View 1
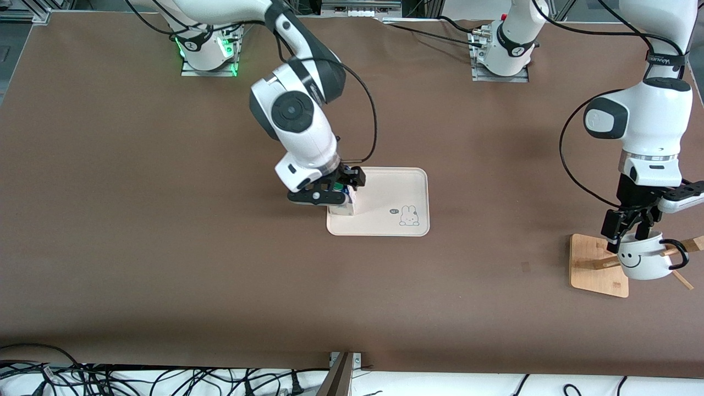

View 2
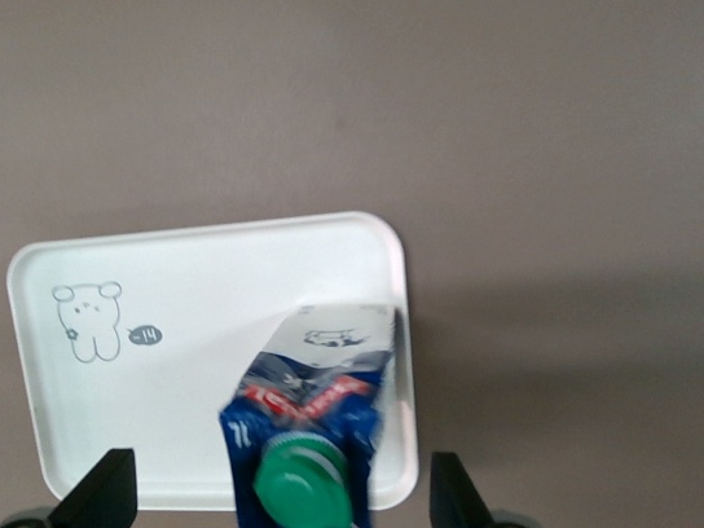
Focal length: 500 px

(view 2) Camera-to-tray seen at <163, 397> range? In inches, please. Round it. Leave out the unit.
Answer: 15
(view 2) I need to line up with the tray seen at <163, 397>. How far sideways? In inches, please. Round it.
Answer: 4 left
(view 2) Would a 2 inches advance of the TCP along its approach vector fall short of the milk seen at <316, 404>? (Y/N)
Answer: N.
